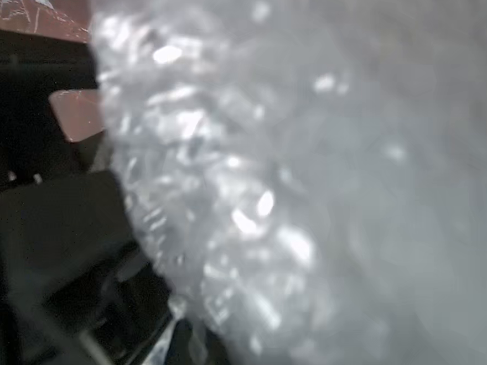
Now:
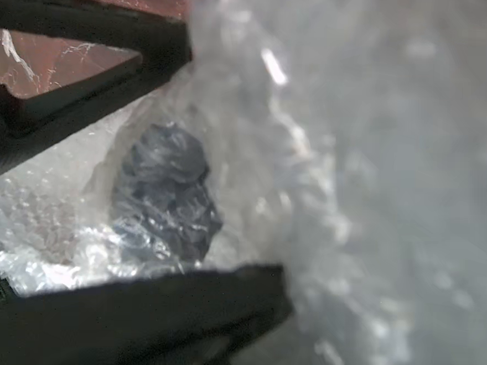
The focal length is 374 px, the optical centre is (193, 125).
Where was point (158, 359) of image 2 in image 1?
moved
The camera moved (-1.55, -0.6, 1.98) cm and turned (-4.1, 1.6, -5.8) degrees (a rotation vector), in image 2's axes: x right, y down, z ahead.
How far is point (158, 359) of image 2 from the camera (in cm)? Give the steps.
In image 1: it moved, so can't triangulate
Estimated depth ≈ 5.2 cm
